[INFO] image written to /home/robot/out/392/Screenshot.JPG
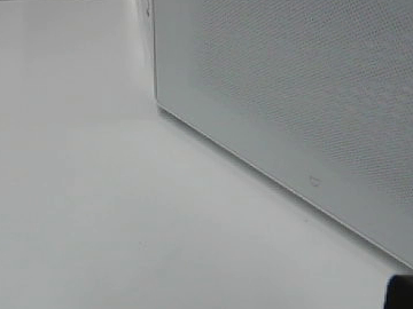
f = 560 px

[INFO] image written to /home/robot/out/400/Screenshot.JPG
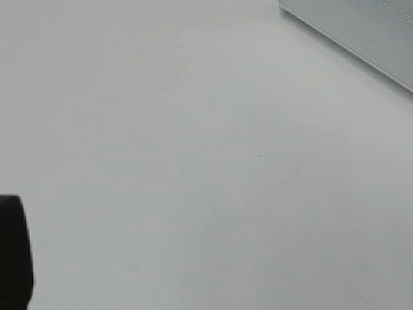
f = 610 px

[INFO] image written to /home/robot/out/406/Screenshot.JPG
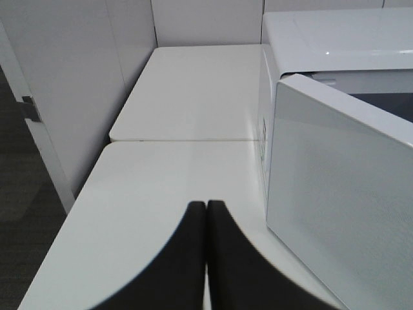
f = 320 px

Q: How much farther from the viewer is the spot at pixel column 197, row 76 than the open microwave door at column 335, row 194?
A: 59.8 centimeters.
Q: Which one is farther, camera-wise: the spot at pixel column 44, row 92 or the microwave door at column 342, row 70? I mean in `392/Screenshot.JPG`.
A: The spot at pixel column 44, row 92.
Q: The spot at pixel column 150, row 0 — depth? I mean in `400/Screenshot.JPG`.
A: 56.4 centimeters.
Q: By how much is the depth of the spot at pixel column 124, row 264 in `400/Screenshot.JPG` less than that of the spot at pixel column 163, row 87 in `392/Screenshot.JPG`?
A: 10.9 centimeters.
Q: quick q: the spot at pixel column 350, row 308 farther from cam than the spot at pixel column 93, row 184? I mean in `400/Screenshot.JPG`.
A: Nope.
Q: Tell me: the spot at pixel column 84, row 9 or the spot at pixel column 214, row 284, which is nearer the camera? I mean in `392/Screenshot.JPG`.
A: The spot at pixel column 214, row 284.
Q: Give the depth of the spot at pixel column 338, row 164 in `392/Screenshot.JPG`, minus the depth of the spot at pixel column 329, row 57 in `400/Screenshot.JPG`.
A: -7.5 centimeters.
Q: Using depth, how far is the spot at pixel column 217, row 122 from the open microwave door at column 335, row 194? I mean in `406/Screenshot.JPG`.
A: 42.0 centimeters.
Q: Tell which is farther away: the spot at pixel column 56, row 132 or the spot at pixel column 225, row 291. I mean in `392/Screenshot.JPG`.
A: The spot at pixel column 56, row 132.
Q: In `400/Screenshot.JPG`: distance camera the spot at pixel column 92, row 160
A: 46.4 centimeters.
